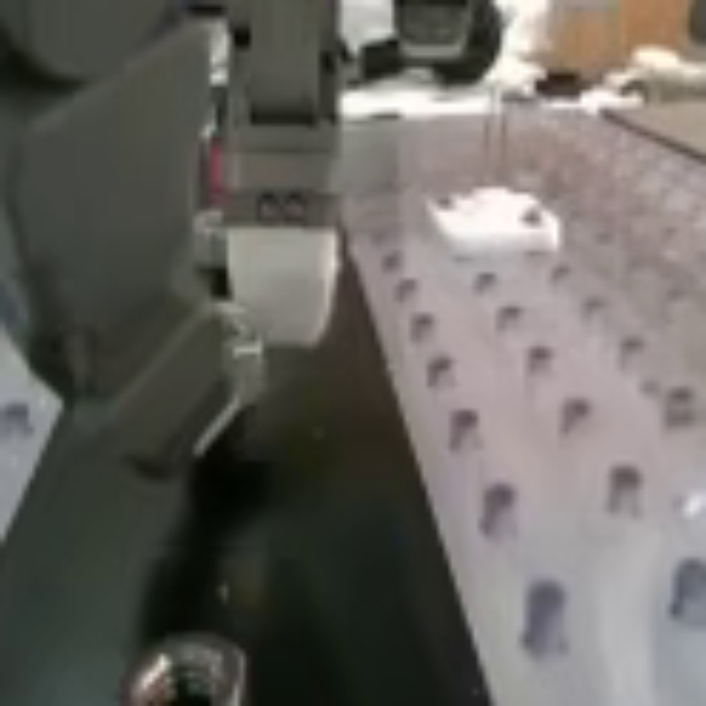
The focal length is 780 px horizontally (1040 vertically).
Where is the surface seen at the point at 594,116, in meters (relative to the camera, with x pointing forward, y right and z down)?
(0.469, 0.150, -0.111)

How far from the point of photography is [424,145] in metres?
0.409

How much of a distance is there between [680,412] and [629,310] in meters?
0.052

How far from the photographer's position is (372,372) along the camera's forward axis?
0.559 feet

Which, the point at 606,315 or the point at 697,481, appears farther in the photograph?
the point at 606,315

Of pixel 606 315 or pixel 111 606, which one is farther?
pixel 606 315

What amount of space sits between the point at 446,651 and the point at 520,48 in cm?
118.2

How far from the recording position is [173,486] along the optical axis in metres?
0.138

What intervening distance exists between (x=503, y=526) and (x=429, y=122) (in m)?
0.354

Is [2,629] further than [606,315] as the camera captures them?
No

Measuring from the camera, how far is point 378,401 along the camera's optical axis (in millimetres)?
160

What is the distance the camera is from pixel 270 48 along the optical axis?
0.134 m

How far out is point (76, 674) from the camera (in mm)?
104

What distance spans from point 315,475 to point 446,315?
0.088m

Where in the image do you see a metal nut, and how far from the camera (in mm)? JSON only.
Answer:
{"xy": [185, 691], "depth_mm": 83}

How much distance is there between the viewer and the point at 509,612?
121 millimetres

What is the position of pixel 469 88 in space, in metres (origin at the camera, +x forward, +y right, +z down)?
(1.053, 0.161, -0.276)

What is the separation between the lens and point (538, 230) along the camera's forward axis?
25.6 cm
